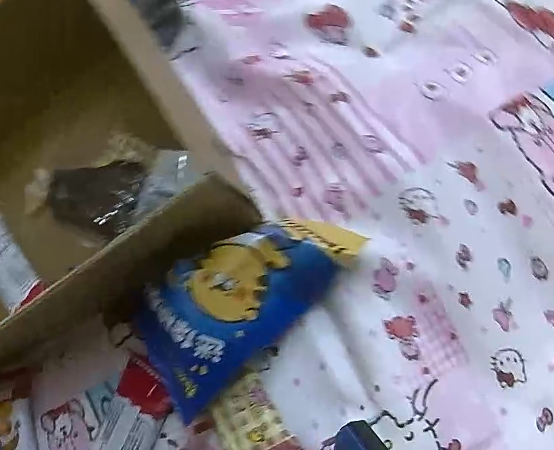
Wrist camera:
[request] What depth would a depth sensor at the camera report for the pink-and-yellow flat packet near <252, 434> in centimeters?
[reply] 17
[request] In this picture, how far from the camera is the silver-and-red bar near <130, 440> in centimeters?
[reply] 19
[request] How far into the scene is the surface at <3, 408>, counting from the camera in centimeters?
[reply] 22
